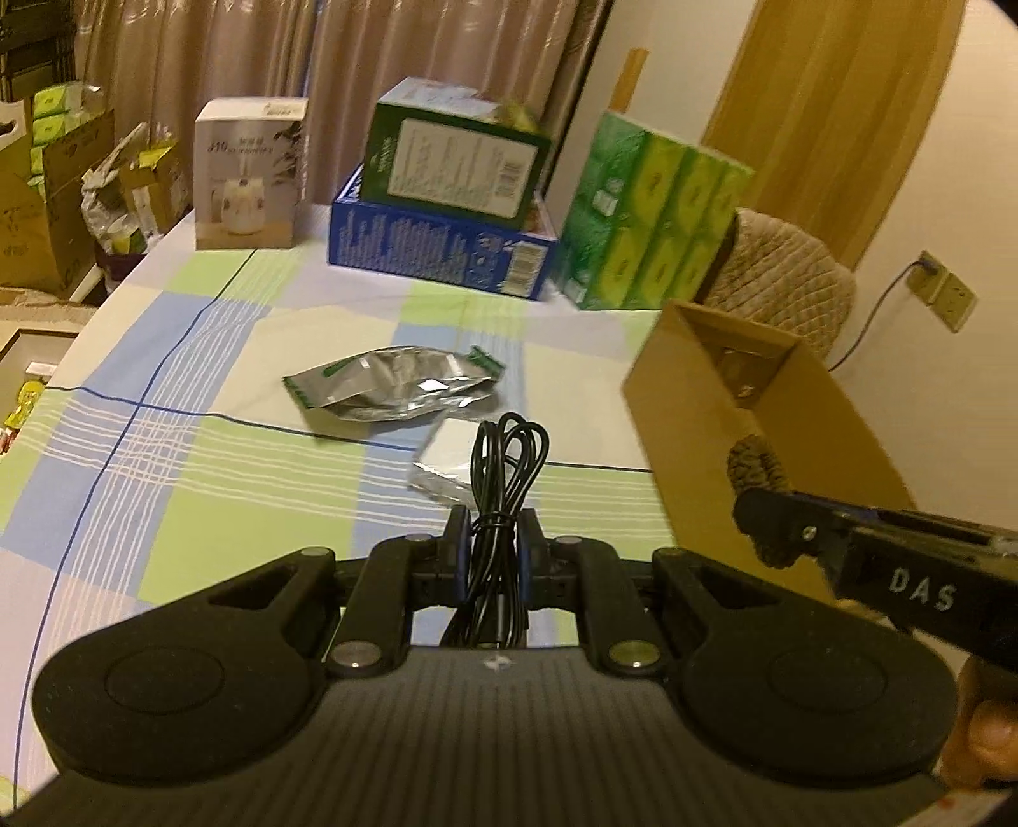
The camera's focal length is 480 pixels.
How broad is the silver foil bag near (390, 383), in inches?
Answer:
2.5
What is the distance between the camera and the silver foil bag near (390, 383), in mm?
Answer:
399
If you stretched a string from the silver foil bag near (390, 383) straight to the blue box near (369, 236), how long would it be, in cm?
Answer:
23.6
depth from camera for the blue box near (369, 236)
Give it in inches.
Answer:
21.0
